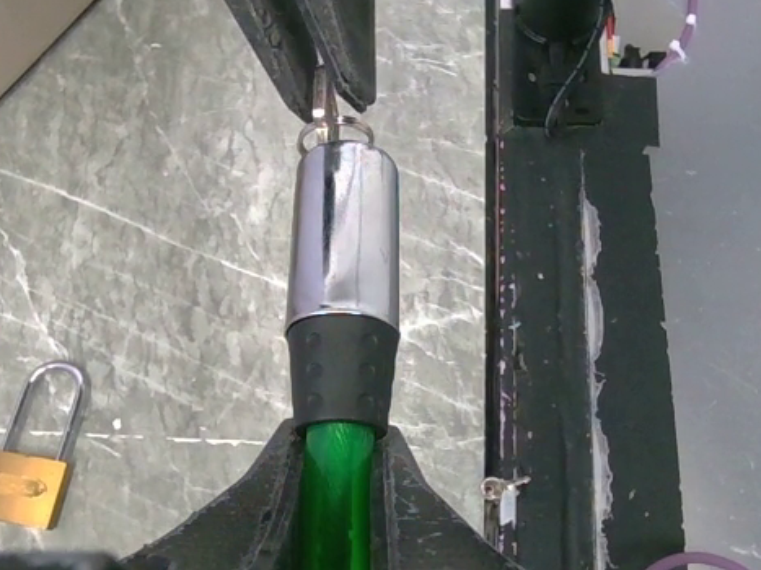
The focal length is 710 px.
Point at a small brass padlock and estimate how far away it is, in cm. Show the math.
Pixel: (21, 486)
Opposite edges: (11, 522), (59, 361)
Size in pixels = sqrt((59 - 11)^2 + (522 - 361)^2) = 168 px
Physical size ≈ 11.5 cm
Distance from the camera = focal length * physical size / size in pixels = 710 * 11.5 / 168 = 48.6 cm
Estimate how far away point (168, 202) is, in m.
0.546
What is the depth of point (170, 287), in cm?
52.3
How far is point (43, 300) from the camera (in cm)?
52.4
